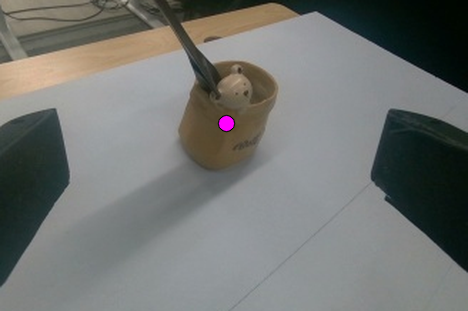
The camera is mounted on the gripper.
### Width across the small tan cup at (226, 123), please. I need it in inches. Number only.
3.0

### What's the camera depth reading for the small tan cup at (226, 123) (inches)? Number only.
10.2

